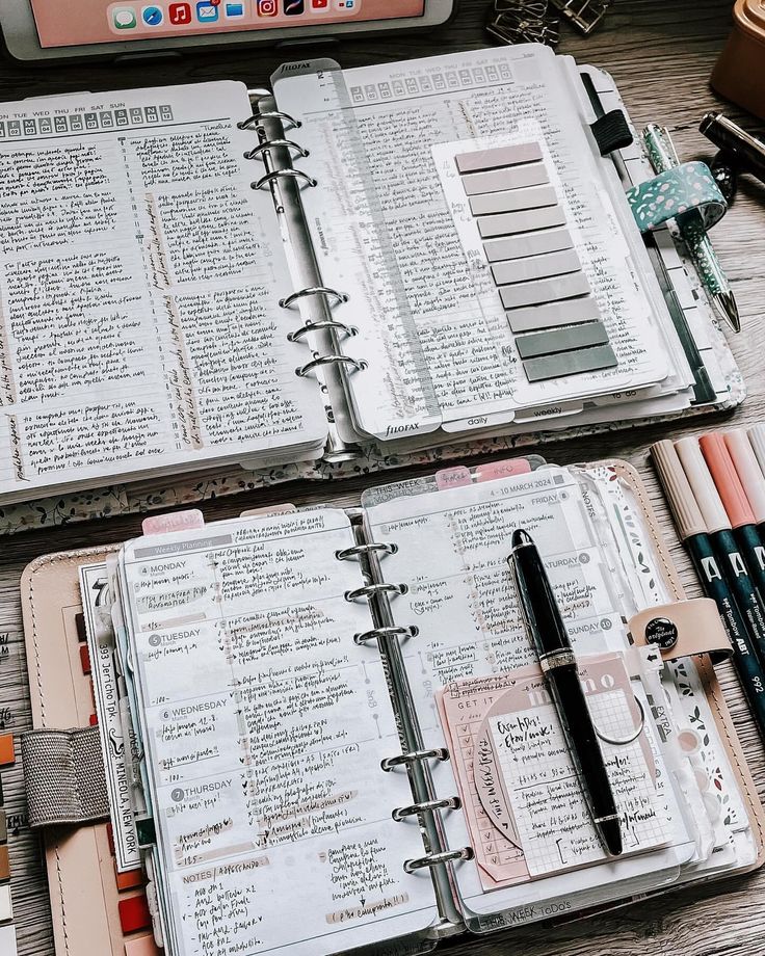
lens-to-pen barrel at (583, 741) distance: 63.9 cm
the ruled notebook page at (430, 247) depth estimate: 75.5 cm
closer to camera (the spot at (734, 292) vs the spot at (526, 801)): The spot at (526, 801)
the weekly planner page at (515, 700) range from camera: 65.2 cm
